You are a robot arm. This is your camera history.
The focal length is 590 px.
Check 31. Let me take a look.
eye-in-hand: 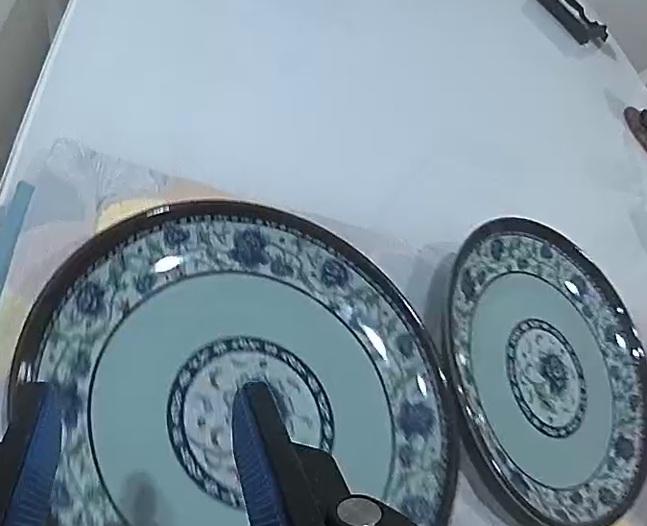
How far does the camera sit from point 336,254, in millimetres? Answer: 256
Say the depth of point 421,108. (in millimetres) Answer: 407
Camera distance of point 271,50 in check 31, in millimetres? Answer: 366
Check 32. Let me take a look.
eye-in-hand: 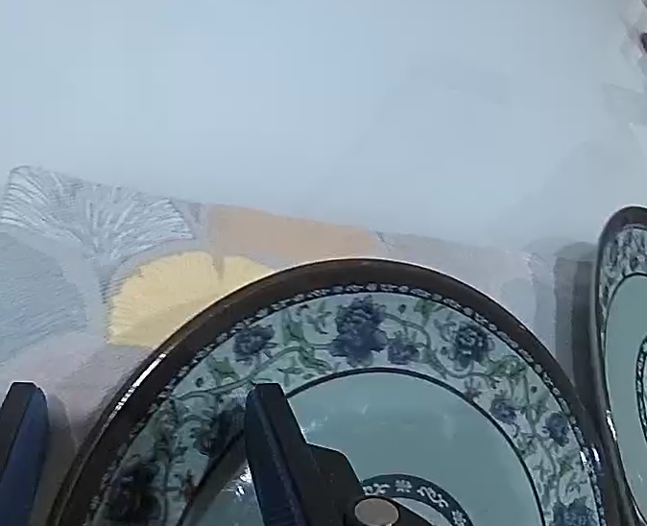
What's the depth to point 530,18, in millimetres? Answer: 393
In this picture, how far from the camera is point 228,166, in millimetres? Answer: 183
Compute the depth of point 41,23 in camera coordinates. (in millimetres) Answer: 179
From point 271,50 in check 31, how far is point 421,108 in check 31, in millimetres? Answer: 115
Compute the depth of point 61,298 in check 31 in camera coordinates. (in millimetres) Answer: 185
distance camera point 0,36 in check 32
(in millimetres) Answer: 169
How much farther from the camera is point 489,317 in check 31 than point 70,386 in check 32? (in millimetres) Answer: 182
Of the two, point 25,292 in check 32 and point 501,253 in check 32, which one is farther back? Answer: point 501,253 in check 32
